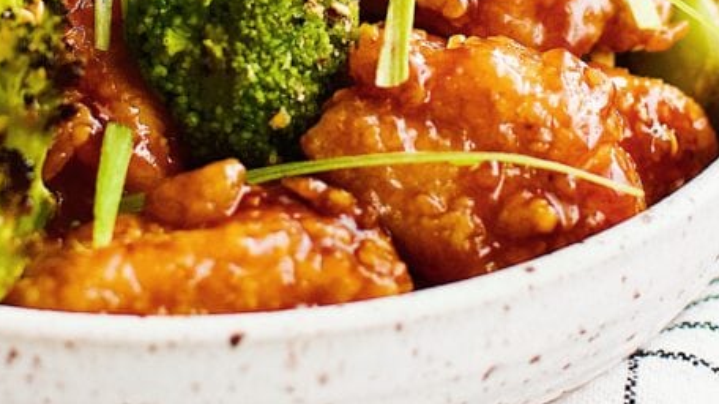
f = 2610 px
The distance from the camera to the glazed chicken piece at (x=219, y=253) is 398 mm.
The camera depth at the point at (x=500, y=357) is 399 mm.
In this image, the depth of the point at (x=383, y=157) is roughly 410 mm.
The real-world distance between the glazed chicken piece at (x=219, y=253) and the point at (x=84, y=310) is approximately 22 mm.
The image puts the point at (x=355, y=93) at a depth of 423 mm.
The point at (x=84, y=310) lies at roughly 392 mm from the camera.
